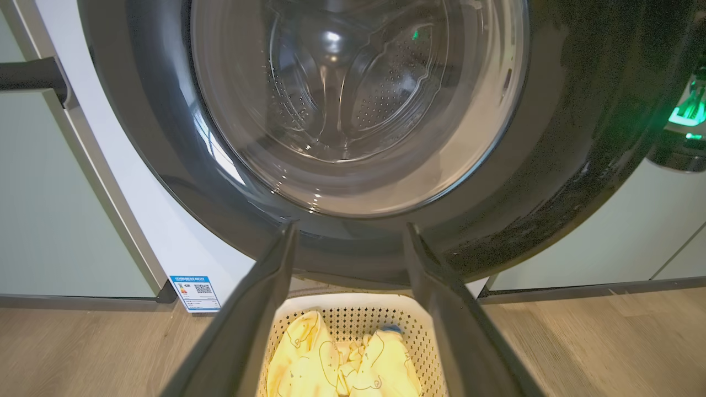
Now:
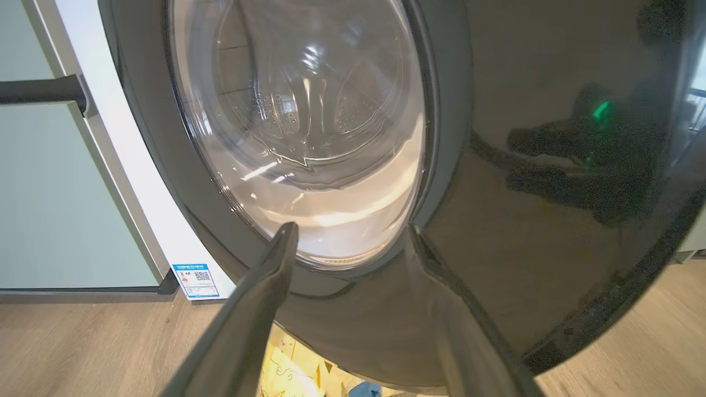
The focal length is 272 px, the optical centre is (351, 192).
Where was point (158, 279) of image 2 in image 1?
[154, 290]
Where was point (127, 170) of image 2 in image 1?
[115, 170]
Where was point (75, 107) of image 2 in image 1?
[53, 96]
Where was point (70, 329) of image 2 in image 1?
[61, 339]
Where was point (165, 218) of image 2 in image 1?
[160, 225]
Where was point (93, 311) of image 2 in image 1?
[87, 319]
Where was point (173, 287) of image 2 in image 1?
[172, 297]
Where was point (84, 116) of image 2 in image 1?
[64, 106]
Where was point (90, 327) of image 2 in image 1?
[82, 338]
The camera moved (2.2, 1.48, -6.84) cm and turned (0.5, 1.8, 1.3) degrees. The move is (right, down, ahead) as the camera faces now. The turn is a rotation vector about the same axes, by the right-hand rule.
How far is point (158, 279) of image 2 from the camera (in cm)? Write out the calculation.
Match in image 1: (154, 290)
Lens distortion: small
Without the rotation = (154, 290) rotated by (-0.5, -1.8, -1.3) degrees = (142, 300)
Parallax in y = 300 - 279 = 21 px
Pixels from centre = 300 - 192 = 108 px
Depth = (focal length * move down - pixels from centre * move ahead) / parallax = (272 * 1.48 - 108 * (-6.84)) / 21 = (402.56 - (-738.72)) / 21 = 1141.28 / 21 = 54.3 cm
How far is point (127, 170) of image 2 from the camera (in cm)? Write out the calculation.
Match in image 1: (115, 170)
Lens distortion: too large to triangulate
Estimated depth ≈ 39.9 cm
